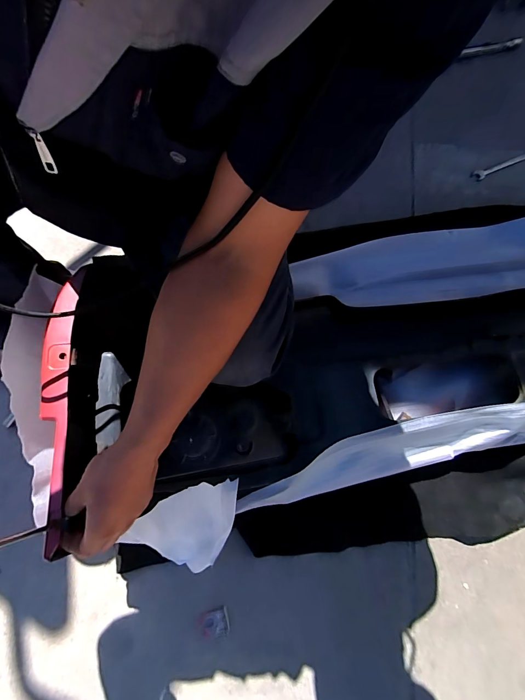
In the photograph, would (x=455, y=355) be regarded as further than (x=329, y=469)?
Yes

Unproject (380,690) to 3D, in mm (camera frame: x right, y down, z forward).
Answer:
(176, 512, 509)

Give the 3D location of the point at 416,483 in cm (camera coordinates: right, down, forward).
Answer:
(27.3, 23.7, 60.1)

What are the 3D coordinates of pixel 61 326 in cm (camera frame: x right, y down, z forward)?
(-24.9, -3.0, 42.0)

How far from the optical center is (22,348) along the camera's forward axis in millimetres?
425

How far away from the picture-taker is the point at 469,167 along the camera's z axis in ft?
2.550

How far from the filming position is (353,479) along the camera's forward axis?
0.562 m

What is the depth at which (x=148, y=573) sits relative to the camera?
1.853 ft

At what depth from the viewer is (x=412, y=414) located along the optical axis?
628 millimetres

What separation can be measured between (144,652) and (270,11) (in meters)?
0.755

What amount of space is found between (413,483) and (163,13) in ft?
2.210

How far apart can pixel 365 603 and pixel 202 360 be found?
0.495 metres

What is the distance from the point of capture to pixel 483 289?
64.6 centimetres

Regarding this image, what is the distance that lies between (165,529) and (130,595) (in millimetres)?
211

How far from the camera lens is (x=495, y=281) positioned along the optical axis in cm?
66.0

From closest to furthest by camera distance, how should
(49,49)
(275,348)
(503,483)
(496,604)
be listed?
(49,49) < (275,348) < (496,604) < (503,483)

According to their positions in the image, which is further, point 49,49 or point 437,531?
point 437,531

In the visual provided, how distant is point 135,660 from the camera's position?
52.6 centimetres

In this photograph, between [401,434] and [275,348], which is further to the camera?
[401,434]

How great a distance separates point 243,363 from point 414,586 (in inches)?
19.55

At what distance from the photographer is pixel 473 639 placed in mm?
525

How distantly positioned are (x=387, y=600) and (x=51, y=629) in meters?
0.535

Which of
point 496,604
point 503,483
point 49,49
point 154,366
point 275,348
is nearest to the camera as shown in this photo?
point 49,49
